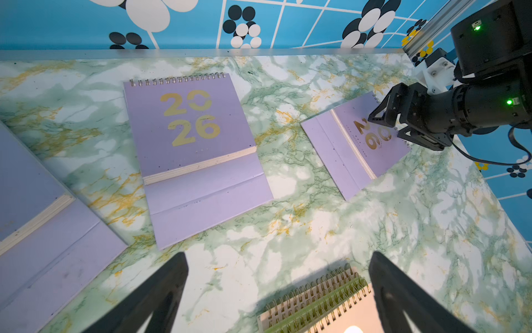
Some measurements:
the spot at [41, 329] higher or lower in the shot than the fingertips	lower
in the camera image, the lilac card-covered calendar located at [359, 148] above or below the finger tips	above
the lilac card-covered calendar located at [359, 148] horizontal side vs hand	right
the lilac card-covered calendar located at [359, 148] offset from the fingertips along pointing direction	27.7 cm
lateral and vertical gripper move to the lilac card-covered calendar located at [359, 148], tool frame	16.9 cm right, then 6.7 cm down
